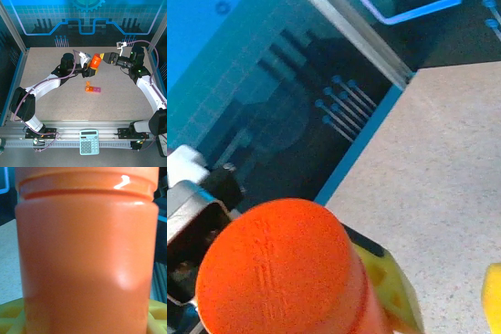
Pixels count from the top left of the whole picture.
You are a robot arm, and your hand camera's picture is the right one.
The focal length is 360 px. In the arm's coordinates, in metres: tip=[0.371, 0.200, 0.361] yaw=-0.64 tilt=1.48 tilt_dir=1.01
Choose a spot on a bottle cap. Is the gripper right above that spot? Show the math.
Bottle cap: at (278, 264)
Where the gripper would land: (332, 289)
Offset right in the image ≈ -0.012 m
Offset up in the image ≈ 0.010 m
Image right, in the arm's axes = (cos(yaw), sin(yaw)) = (cos(-0.64), sin(-0.64)) = (0.802, -0.597)
Image up, in the arm's axes = (-sin(yaw), cos(yaw)) = (0.597, 0.802)
Move = offset right · image right + offset up · image up = -0.012 · (0.802, -0.597) + 0.010 · (0.597, 0.802) = (-0.004, 0.015) m
Target = tip + move = (0.371, 0.200) + (-0.004, 0.015) = (0.367, 0.215) m
Distance to move = √((-0.004)² + 0.015²) = 0.016 m
Lined up (within 0.02 m)? 0.016 < 0.02, so yes
